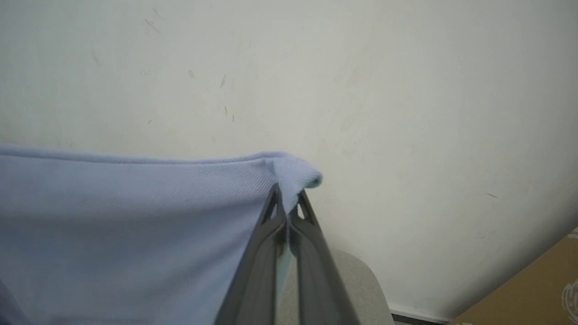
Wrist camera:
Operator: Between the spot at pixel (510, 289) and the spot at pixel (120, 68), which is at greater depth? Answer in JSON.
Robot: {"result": "spot at pixel (510, 289)"}
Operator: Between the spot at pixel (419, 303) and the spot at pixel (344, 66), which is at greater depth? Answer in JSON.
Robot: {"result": "spot at pixel (419, 303)"}
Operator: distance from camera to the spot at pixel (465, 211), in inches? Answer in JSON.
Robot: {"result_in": 21.8}
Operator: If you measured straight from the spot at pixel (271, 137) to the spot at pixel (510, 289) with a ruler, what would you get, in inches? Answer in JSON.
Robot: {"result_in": 31.3}
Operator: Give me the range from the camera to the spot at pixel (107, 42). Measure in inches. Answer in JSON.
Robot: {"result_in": 16.6}
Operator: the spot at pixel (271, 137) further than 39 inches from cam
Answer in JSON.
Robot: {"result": false}
